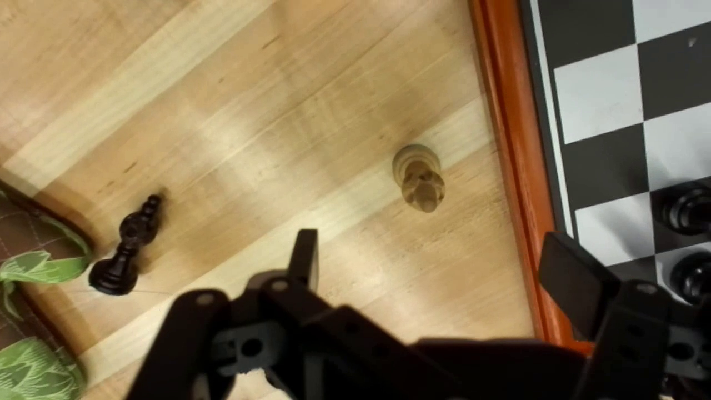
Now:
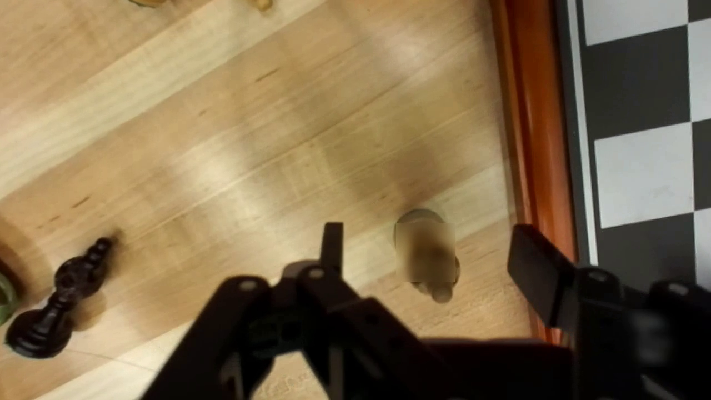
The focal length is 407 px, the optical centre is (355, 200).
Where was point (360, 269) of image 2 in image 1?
[367, 201]
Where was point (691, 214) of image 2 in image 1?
[641, 124]
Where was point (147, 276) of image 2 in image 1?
[192, 224]
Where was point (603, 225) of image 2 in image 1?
[566, 141]
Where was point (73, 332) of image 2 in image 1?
[138, 275]
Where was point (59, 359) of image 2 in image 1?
[132, 295]
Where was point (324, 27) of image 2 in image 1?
out of view
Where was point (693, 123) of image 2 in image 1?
[638, 45]
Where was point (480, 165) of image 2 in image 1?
[461, 100]
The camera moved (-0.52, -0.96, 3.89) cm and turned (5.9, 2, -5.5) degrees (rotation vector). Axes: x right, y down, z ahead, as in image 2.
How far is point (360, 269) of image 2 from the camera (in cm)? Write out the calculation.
Same point in image 1: (367, 201)
Lens distortion: small
Corrected for the turn = (367, 201) rotated by (-5.9, -2, 5.5) degrees = (351, 243)
Parallax in y = 243 - 269 = -26 px
Pixels from centre = 243 - 200 = 43 px
Depth = (focal length × move down - pixels from centre × move ahead) / parallax = (407 × (-0.96) - 43 × 3.89) / (-26) = (-390.72 - 167.27) / (-26) = -557.99 / (-26) = 21.5 cm
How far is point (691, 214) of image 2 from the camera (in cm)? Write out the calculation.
Same point in image 1: (641, 124)
Lens distortion: small
Corrected for the turn = (641, 124) rotated by (-5.9, -2, 5.5) degrees = (621, 194)
Parallax in x = 621 - 691 = -70 px
Pixels from centre = 621 - 355 = 266 px
Depth = (focal length × move right - pixels from centre × move ahead) / parallax = (407 × (-0.52) - 266 × 3.89) / (-70) = (-211.64 - 1034.74) / (-70) = -1246.38 / (-70) = 17.8 cm
